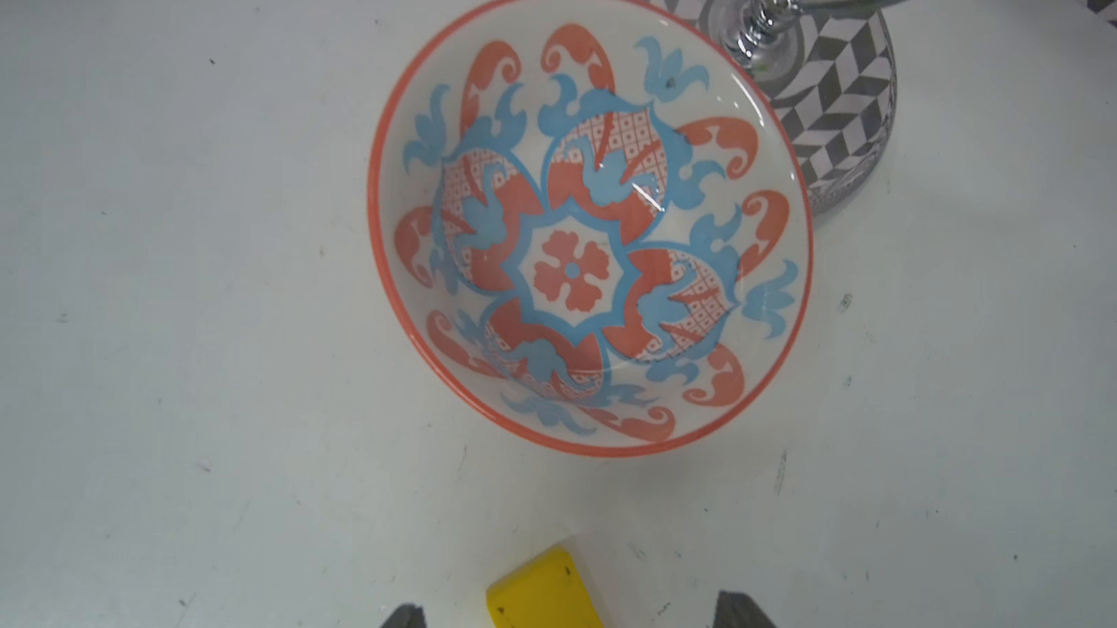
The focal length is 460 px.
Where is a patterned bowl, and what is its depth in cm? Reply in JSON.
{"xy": [592, 224], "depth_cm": 17.1}
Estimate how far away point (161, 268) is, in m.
0.155
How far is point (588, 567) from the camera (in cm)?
16.8
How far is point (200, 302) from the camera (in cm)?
15.6
